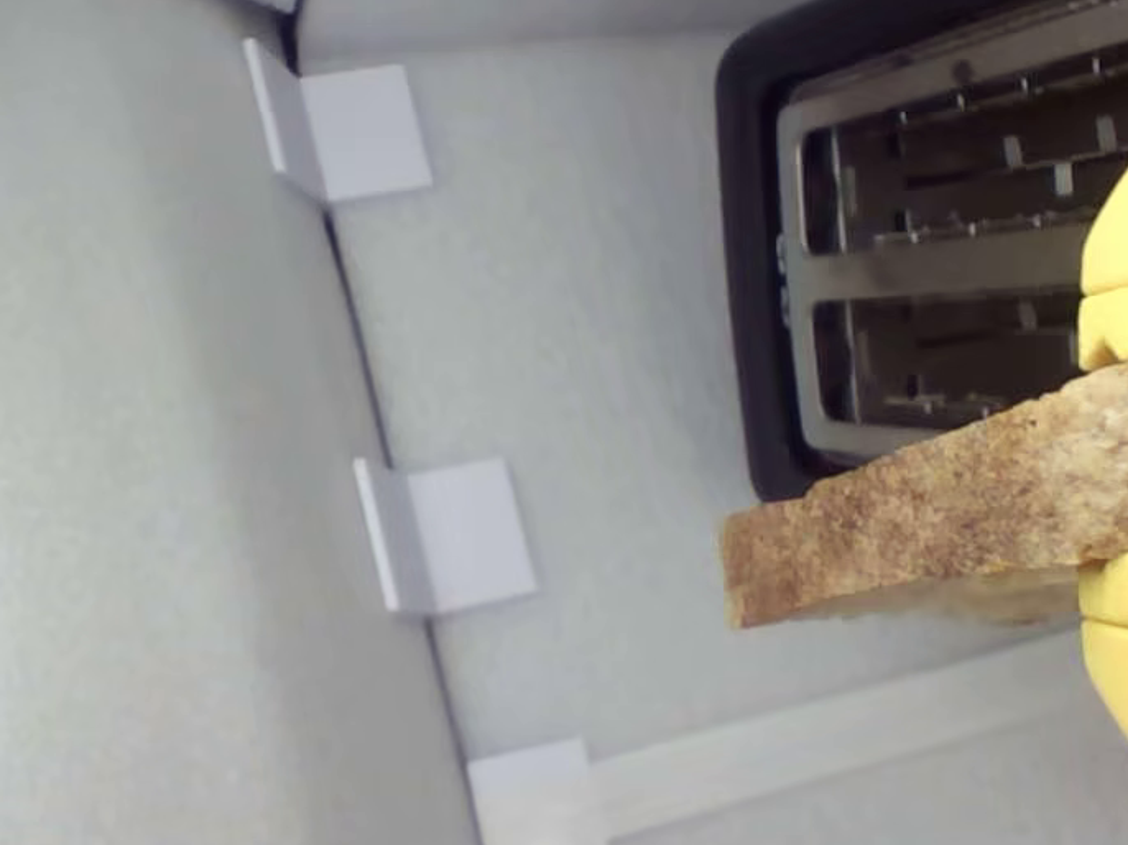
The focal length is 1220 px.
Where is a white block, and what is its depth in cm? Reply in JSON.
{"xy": [441, 512], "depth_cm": 61.3}
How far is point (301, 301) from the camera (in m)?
0.61
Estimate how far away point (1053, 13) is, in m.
0.43
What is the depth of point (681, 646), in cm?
63.3
